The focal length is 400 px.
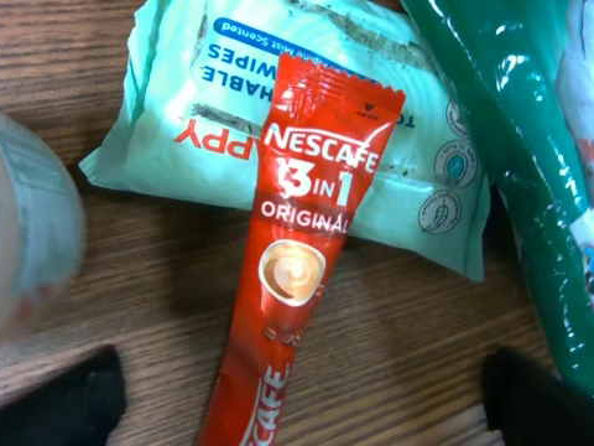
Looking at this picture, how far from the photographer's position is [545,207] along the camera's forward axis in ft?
0.342

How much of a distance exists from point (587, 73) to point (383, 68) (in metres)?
0.072

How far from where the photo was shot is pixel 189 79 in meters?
0.099

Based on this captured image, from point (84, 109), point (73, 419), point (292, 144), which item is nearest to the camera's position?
point (73, 419)

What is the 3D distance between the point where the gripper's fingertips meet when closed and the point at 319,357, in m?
0.048

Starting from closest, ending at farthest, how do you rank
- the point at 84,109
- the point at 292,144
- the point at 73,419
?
the point at 73,419, the point at 292,144, the point at 84,109

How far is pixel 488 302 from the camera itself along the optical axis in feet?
0.518

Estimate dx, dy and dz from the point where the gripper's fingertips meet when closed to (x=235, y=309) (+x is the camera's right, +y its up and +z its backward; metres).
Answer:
(-0.019, 0.011, -0.014)

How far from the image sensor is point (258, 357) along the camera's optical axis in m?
0.107

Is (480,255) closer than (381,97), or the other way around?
(381,97)

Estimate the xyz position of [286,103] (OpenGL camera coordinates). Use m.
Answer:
(-0.003, 0.029, -0.098)

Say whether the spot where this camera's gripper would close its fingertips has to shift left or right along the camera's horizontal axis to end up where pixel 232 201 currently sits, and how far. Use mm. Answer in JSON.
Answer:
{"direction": "left", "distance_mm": 20}

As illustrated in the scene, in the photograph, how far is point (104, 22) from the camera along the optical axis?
0.405ft

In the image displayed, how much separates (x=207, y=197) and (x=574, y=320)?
10.5 cm

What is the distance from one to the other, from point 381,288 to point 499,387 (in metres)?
0.062

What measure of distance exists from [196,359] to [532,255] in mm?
106

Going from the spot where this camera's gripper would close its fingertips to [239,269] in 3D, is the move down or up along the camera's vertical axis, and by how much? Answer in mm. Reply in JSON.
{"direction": "up", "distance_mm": 19}

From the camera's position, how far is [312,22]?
0.108 m

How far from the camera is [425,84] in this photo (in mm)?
112

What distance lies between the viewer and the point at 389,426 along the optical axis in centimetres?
14.8

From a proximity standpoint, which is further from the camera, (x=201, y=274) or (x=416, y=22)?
(x=201, y=274)

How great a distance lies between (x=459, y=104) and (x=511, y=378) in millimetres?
70

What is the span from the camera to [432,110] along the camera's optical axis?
11.3cm

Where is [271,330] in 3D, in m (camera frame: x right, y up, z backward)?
(-0.006, -0.028, -0.104)

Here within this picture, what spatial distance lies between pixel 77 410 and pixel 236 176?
0.061m

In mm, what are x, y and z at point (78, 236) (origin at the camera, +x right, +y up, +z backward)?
(-60, -4, -112)

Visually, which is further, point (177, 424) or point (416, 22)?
point (177, 424)
